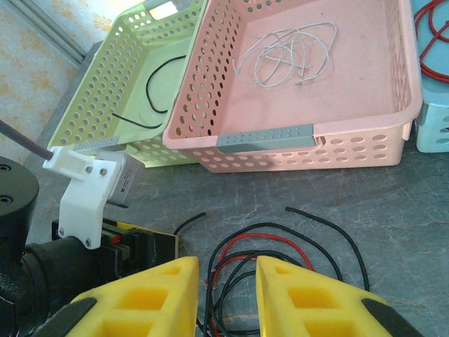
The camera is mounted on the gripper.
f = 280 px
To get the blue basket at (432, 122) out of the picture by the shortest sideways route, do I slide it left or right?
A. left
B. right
B

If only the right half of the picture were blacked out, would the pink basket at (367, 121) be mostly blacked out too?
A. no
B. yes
B

